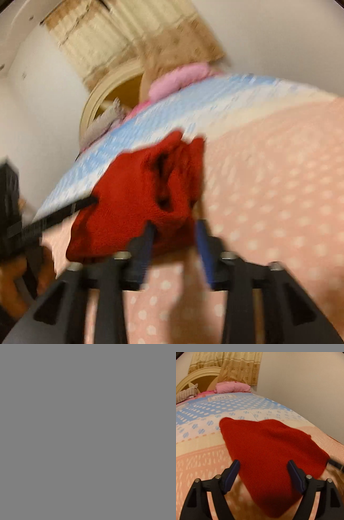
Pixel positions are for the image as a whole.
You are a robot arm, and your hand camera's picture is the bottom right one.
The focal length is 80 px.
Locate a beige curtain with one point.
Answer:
(234, 366)

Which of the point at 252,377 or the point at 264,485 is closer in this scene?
the point at 264,485

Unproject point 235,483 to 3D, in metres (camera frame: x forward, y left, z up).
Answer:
(0.132, 0.050, -0.094)

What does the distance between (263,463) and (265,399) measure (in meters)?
0.79

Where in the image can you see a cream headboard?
(194,380)

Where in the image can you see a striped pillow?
(184, 396)

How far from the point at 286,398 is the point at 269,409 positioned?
1.30m

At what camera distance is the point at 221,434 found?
0.794 ft

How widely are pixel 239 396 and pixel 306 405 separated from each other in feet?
3.70

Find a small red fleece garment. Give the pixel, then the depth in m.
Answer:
(272, 455), 0.141 m

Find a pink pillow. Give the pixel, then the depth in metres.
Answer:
(233, 387), 0.946 metres

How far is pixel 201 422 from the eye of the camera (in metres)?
0.28

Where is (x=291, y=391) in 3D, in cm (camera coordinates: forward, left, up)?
(132.7, -62.6, 92.5)

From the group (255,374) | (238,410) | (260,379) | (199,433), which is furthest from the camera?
(260,379)

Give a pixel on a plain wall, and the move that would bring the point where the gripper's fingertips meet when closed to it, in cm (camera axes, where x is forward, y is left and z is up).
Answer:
(317, 391), offset (74.3, -90.6, 79.0)

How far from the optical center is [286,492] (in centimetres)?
8.5

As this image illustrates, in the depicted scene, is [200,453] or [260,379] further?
[260,379]

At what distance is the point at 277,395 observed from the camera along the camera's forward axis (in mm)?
1683

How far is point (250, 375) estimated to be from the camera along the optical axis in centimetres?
130.3

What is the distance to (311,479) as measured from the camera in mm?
57

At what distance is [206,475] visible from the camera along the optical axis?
0.417 ft

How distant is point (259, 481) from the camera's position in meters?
0.10
